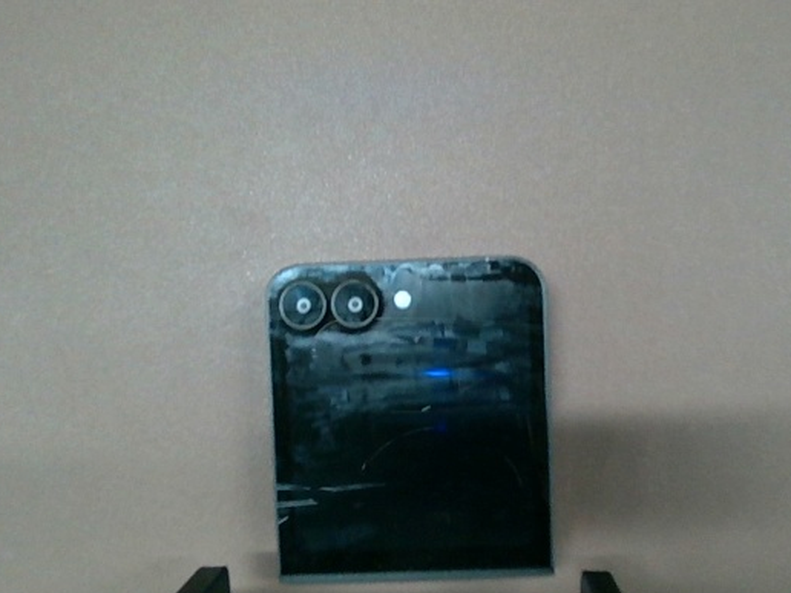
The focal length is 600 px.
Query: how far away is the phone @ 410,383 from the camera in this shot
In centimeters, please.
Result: 16 centimeters.
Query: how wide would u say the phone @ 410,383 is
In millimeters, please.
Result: 72 millimeters.
